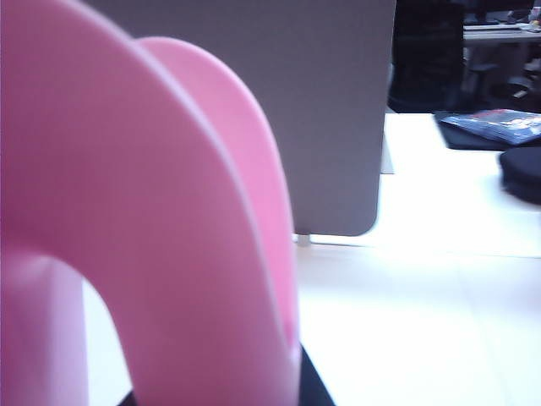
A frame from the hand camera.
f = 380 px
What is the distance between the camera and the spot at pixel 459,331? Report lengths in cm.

I'd say 40.5 cm.

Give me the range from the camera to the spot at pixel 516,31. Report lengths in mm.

Somewhere near 3178 mm.

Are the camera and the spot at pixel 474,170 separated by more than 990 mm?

no

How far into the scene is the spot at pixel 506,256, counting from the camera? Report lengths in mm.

Depth: 518 mm.

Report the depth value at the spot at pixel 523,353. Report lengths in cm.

I'd estimate 37.6 cm.

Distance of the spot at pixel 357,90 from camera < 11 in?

no

